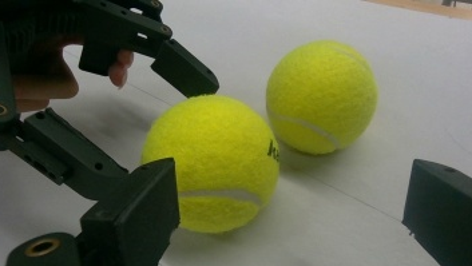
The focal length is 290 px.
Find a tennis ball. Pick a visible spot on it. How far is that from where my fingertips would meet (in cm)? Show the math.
Where the fingertips would meet: at (287, 177), depth ≈ 11.2 cm
Tennis ball: at (320, 86), depth ≈ 14.9 cm
Ahead = object depth - fingertip depth = 14.9 - 11.2 = 3.7 cm
Right of the fingertips ≈ 2.0 cm
Down from the fingertips ≈ -4.5 cm
Distance = √(ahead² + right² + down²) = √(3.7² + 2.0² + (-4.5)²) = 6.2 cm
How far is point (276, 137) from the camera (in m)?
0.204
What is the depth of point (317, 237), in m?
0.153
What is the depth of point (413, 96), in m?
0.233
